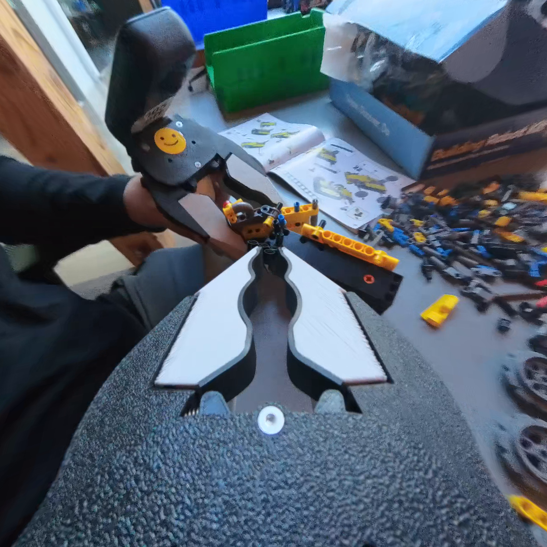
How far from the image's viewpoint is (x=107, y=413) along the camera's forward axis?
0.184 feet

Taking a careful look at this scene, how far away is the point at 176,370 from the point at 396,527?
0.058 metres

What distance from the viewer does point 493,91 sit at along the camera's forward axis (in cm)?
24.0

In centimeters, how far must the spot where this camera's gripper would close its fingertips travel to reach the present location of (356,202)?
19.5

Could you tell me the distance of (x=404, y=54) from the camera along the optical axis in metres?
0.290

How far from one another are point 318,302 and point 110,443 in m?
0.073

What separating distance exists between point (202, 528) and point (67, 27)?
19.302 feet

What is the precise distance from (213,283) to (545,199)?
1.191 ft

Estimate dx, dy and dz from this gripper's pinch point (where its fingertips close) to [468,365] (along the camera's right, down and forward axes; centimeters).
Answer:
(14.8, 8.4, 2.2)

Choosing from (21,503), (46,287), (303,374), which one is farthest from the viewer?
(46,287)

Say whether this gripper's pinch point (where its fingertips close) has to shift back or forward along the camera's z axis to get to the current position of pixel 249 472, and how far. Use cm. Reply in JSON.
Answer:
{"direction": "back", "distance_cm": 10.9}

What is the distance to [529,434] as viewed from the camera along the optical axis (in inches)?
5.54

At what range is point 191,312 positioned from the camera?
3.41 inches

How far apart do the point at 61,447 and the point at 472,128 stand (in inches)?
19.58

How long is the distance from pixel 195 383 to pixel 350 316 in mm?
57

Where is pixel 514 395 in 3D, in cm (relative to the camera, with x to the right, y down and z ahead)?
(16.8, 8.5, 16.0)

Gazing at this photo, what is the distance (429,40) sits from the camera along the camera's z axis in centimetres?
22.2

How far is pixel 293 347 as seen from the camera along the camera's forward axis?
0.073 meters

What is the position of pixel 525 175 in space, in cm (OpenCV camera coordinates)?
(30.6, -11.9, 27.8)

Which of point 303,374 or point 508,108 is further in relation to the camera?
point 508,108

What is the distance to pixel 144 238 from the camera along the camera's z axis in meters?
1.018

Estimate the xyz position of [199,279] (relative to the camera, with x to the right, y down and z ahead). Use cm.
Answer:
(-12.2, 1.1, 38.0)

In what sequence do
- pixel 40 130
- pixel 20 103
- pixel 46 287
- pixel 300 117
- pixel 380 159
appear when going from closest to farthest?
pixel 46 287 < pixel 380 159 < pixel 300 117 < pixel 20 103 < pixel 40 130

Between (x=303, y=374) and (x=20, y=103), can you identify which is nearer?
(x=303, y=374)

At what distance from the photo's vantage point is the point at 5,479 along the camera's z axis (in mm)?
153

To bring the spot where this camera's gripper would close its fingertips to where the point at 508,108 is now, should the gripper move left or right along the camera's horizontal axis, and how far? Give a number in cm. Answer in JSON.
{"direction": "right", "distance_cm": 26.6}

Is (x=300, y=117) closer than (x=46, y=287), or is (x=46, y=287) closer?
(x=46, y=287)
